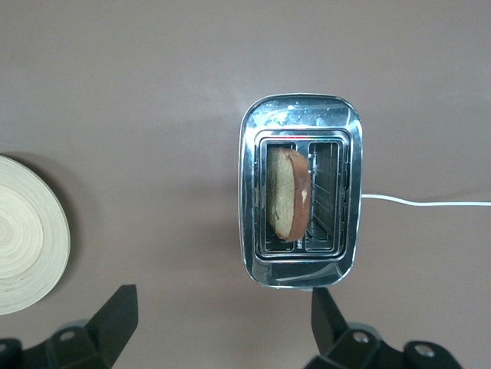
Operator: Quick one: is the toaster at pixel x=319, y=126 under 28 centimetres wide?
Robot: Yep
